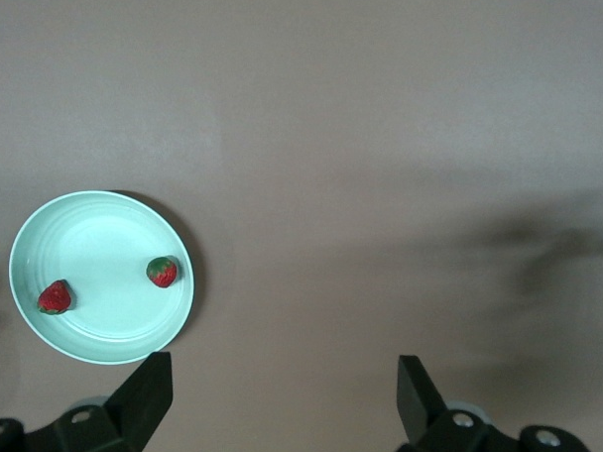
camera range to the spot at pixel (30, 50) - 40.3 cm
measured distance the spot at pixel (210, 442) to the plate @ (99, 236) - 29.0 cm
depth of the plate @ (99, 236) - 43.0 cm
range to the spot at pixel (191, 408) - 47.5 cm
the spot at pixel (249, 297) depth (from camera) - 45.2 cm
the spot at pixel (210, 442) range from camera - 48.3 cm
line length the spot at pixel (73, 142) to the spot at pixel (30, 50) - 9.9 cm
